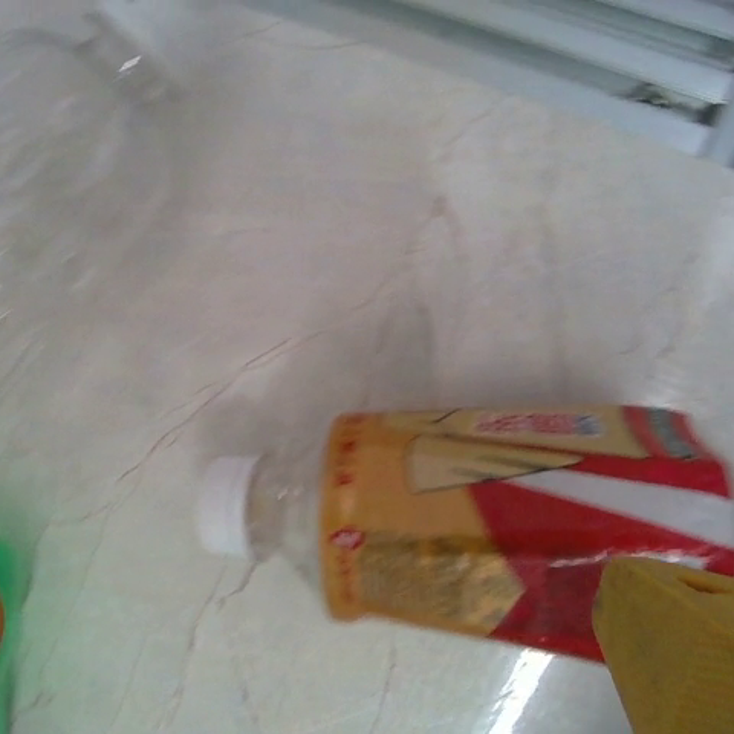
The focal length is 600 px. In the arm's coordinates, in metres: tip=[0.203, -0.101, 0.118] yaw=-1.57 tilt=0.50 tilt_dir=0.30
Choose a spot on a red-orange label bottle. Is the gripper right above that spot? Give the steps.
Red-orange label bottle: at (493, 535)
Where the gripper would land: (331, 516)
Error right in the picture ≈ 0.037 m
Error up in the picture ≈ -0.002 m
Picture right, in the arm's axes = (cos(yaw), sin(yaw)) = (cos(-1.57), sin(-1.57)) = (0.001, -1.000)
Picture up, in the arm's axes = (-sin(yaw), cos(yaw)) = (1.000, 0.001)
Move = error right × picture right + error up × picture up = 0.037 × (0.001, -1.000) + (-0.002) × (1.000, 0.001) = (-0.002, -0.037) m
Target = tip + move = (0.203, -0.101) + (-0.002, -0.037) = (0.201, -0.138) m
Length of the move = √((-0.002)² + (-0.037)²) = 0.037 m
Lined up (within 0.02 m)? 0.037 ≥ 0.02, so no
